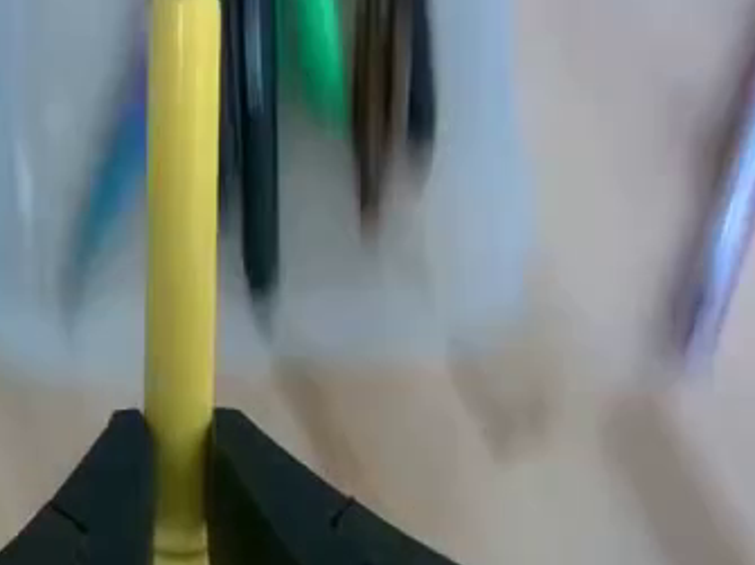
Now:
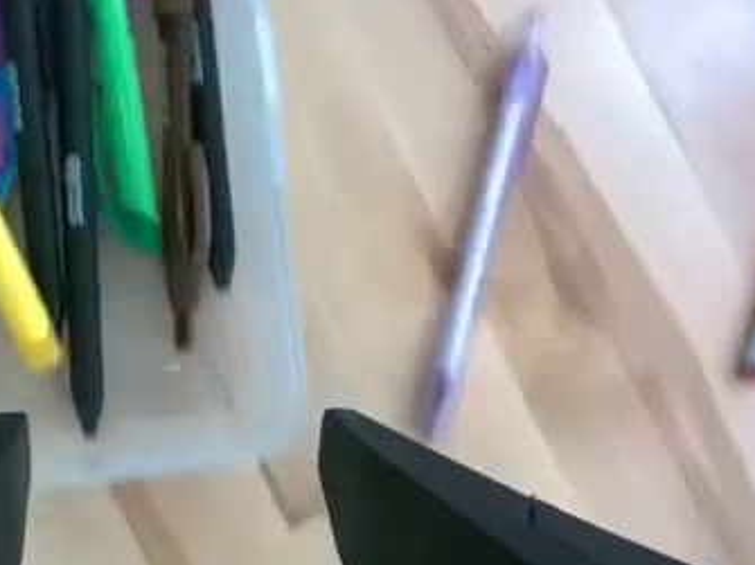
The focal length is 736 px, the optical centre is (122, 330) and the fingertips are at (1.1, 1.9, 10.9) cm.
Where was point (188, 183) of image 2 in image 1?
[384, 42]
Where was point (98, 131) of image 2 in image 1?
out of view
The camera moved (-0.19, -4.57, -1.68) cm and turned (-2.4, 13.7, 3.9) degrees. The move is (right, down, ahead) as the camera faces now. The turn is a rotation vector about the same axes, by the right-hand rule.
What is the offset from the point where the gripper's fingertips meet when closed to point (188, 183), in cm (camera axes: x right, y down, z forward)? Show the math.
Match in image 1: (384, 42)
Lens distortion: small
Corrected for the turn = (384, 42) rotated by (2.4, -13.7, -3.9) degrees = (181, 11)
Disparity in y = 11 − 183 = -172 px
Pixels from centre = 11 − 330 = -319 px
Depth = (focal length × move down − pixels from centre × move ahead) ÷ disparity = (736 × (-4.57) − (-319) × (-1.68)) ÷ (-172) = (-3363.52 − 535.92) ÷ (-172) = -3899.44 ÷ (-172) = 22.7 cm
Right of the camera = (x − centre x) × depth ÷ focal length = (188 − 122) × 22.7 ÷ 736 = 2.0 cm
Down from the camera = (y − centre y) × depth ÷ focal length = (183 − 330) × 22.7 ÷ 736 = -4.5 cm
From the fingertips = (right, down, depth) − fingertips = (2.0, -4.5, 22.7) − (1.1, 1.9, 10.9) = (0.9, -6.4, 11.8) cm
Between the fingers? no
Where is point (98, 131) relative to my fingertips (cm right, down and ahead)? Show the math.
Match in image 1: out of view, so can't triangulate
Depth by eye ≈ 21.8 cm
Right of the camera = (x − centre x) × depth ÷ focal length = (98 − 122) × 21.8 ÷ 736 = -0.7 cm
Down from the camera = (y − centre y) × depth ÷ focal length = (131 − 330) × 21.8 ÷ 736 = -5.9 cm
From the fingertips = (right, down, depth) − fingertips = (-0.7, -5.9, 21.8) − (1.1, 1.9, 10.9) = (-1.8, -7.8, 10.9) cm
Between the fingers? no
